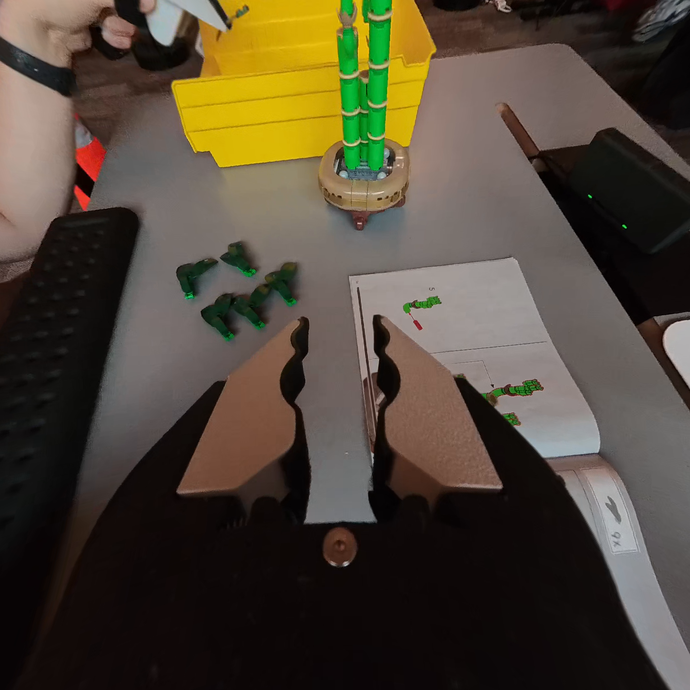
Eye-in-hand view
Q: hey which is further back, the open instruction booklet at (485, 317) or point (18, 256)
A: Of the open instruction booklet at (485, 317) and point (18, 256), the more remote from the camera is point (18, 256).
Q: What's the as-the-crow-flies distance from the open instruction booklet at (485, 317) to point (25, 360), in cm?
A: The Euclidean distance from the open instruction booklet at (485, 317) to point (25, 360) measures 42.6 centimetres.
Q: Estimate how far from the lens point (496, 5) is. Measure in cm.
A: Looking through the camera, point (496, 5) is about 211.1 centimetres away.
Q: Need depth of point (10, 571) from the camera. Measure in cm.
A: Seen from the camera, point (10, 571) lies at a depth of 19.4 centimetres.
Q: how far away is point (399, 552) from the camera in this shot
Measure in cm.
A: The z-distance from the camera to point (399, 552) is 4.9 centimetres.
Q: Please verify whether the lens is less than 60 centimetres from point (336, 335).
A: Yes
